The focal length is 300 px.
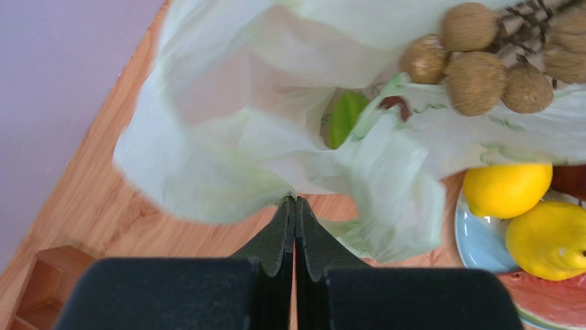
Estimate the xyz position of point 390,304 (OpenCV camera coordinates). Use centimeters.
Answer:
(1.0, 1.4, 3.1)

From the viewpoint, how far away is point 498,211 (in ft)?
0.921

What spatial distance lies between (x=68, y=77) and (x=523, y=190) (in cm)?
53.9

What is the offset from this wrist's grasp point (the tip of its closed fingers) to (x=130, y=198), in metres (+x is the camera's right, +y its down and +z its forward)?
(-0.240, 0.026, 0.277)

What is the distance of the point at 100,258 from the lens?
0.429 m

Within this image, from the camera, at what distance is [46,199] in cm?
45.5

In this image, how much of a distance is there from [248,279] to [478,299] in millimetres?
25

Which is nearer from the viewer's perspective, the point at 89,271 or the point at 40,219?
the point at 89,271

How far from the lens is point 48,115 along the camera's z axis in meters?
0.393

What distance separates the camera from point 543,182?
0.268 metres

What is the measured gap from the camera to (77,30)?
0.366 m

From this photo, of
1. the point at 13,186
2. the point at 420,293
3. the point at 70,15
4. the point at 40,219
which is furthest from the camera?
the point at 40,219

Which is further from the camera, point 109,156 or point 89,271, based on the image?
point 109,156

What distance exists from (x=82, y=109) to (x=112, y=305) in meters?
0.503

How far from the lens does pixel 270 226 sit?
0.349ft

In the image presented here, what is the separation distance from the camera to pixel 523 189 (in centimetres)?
26.7

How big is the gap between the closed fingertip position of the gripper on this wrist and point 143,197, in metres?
0.353

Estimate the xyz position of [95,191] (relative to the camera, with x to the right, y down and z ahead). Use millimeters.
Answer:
(-300, 36, 439)

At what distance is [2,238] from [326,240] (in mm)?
567

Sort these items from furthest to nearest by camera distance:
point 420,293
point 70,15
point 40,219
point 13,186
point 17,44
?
point 40,219 → point 13,186 → point 70,15 → point 17,44 → point 420,293

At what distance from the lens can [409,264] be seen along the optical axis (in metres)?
0.347

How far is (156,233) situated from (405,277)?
442 millimetres

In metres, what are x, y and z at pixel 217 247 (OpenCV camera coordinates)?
(-0.106, 0.106, 0.394)

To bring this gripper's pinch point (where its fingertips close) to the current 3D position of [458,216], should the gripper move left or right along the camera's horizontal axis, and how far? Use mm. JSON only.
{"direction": "right", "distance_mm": 181}

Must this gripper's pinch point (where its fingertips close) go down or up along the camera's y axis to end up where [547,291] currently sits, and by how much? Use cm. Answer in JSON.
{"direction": "down", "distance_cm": 10.3}

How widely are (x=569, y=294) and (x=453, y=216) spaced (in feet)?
0.392

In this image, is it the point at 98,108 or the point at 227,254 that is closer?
the point at 227,254
